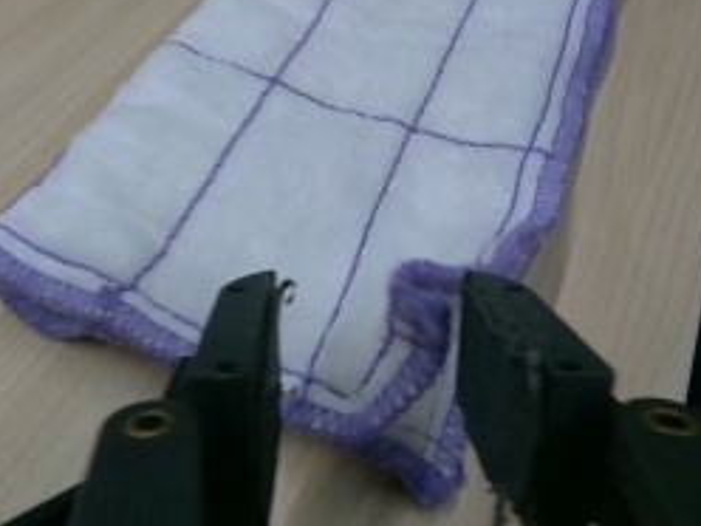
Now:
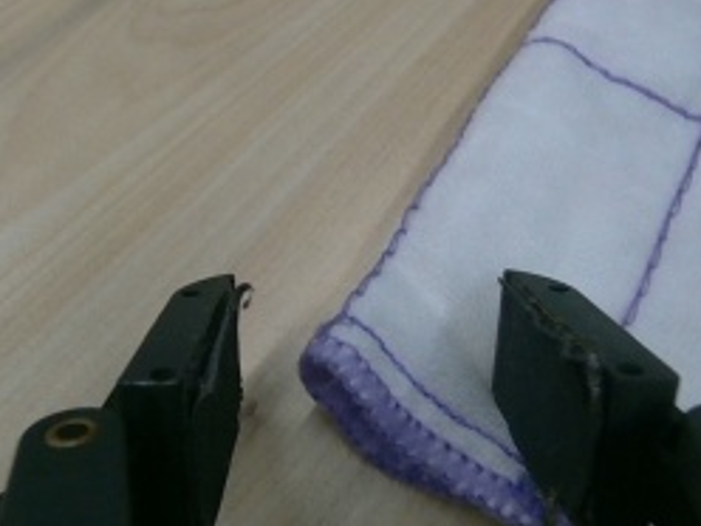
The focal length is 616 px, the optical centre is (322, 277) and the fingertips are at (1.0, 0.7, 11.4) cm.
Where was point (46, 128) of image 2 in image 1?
out of view
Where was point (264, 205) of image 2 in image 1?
out of view
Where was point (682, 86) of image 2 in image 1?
[258, 59]
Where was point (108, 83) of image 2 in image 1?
out of view
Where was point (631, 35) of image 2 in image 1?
[227, 32]
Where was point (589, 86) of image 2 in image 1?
[194, 65]
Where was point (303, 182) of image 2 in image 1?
[13, 168]
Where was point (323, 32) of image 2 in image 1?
[43, 68]
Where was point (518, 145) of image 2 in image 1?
[142, 103]
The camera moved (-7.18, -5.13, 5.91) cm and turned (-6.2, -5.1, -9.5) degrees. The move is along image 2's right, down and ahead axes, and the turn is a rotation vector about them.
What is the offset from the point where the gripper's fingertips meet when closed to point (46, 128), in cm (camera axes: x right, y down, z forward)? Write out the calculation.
In image 1: out of view, so can't triangulate
Depth by eye ≈ 15.2 cm
Right of the camera = (x - centre x) × depth / focal length = (46 - 322) × 15.2 / 616 = -6.8 cm
Down from the camera = (y - centre y) × depth / focal length = (128 - 277) × 15.2 / 616 = -3.7 cm
From the fingertips = (right, down, depth) - fingertips = (-6.8, -3.7, 15.2) - (1.0, 0.7, 11.4) = (-7.8, -4.4, 3.8) cm
Between the fingers? no
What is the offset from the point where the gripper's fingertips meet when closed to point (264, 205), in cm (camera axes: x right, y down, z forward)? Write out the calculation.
In image 1: out of view, so can't triangulate
Depth by eye ≈ 13.7 cm
Right of the camera = (x - centre x) × depth / focal length = (264 - 322) × 13.7 / 616 = -1.3 cm
Down from the camera = (y - centre y) × depth / focal length = (205 - 277) × 13.7 / 616 = -1.6 cm
From the fingertips = (right, down, depth) - fingertips = (-1.3, -1.6, 13.7) - (1.0, 0.7, 11.4) = (-2.3, -2.3, 2.3) cm
Between the fingers? no
